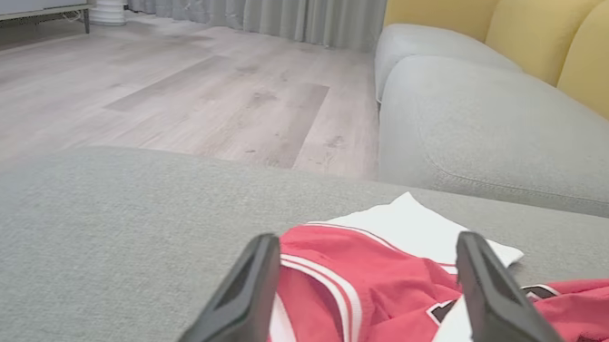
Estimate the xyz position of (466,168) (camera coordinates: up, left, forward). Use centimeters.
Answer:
(0.5, -24.6, 64.8)

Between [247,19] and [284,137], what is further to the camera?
[247,19]

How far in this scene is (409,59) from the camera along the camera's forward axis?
1516mm

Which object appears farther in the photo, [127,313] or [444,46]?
[444,46]

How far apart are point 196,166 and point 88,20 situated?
2.809 m

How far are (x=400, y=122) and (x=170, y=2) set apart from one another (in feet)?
11.103

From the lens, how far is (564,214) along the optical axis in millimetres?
444

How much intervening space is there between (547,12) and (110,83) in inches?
72.35

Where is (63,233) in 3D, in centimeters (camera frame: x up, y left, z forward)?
(-4.6, 17.1, 33.7)

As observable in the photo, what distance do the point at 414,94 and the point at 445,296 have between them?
0.870 metres

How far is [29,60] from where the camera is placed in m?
2.182

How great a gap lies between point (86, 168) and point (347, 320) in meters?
0.325

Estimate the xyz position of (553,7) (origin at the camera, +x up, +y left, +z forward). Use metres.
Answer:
(0.665, -1.000, 1.712)

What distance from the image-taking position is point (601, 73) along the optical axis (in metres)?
1.238

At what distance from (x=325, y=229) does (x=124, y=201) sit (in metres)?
0.178

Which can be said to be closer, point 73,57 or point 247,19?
point 73,57

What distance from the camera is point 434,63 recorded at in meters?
1.372

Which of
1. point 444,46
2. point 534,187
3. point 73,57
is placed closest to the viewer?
point 534,187

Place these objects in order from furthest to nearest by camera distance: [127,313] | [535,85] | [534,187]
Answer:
[535,85]
[534,187]
[127,313]

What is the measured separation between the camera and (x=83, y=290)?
10.96 inches

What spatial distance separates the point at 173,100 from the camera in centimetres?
190.4

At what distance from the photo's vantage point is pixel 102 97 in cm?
180.9

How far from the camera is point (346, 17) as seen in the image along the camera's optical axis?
144.97 inches
